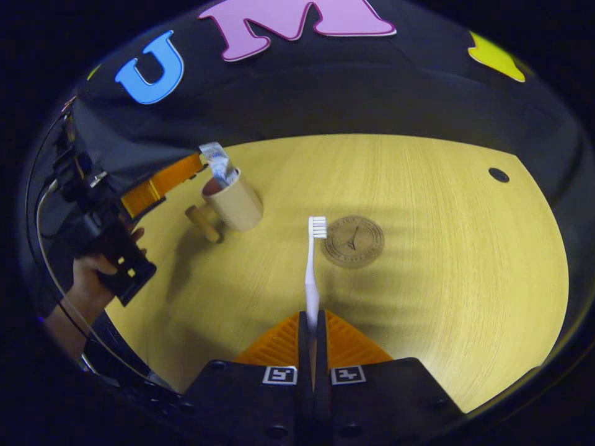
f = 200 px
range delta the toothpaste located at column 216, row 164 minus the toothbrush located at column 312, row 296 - 13.0 centimetres.
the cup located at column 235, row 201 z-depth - 31.0 centimetres.
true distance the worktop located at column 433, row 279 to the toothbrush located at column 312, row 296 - 17.7 centimetres.
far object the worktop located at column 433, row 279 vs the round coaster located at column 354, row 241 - The round coaster.
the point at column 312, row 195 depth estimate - 37.5 centimetres.
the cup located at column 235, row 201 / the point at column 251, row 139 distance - 39.3 centimetres.
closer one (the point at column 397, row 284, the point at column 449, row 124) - The point at column 397, row 284.
